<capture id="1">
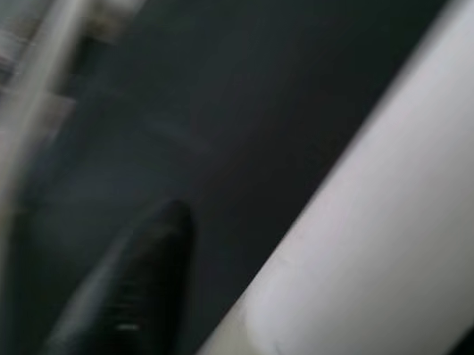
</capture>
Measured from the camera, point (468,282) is 0.06 m away.
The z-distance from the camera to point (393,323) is 0.06 m.
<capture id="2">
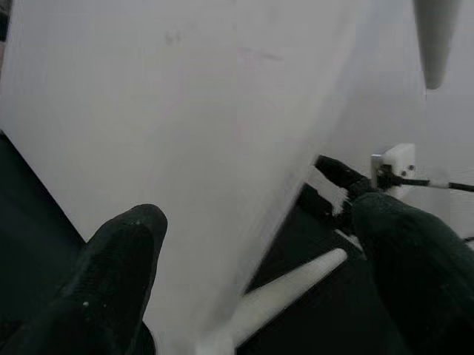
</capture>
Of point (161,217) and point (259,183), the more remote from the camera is point (259,183).
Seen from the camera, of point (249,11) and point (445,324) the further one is point (249,11).
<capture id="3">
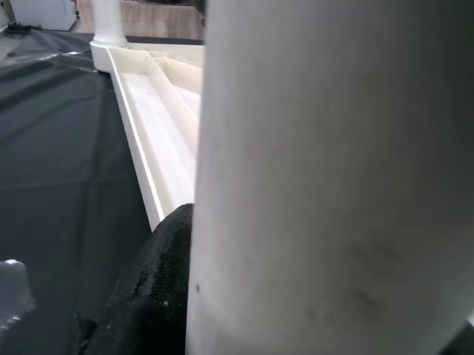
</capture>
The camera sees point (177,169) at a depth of 0.24 m.
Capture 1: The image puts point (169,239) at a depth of 0.08 m.
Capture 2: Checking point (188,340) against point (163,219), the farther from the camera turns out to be point (188,340).
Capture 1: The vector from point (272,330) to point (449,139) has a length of 0.05 m.
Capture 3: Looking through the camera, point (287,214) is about 0.06 m away.
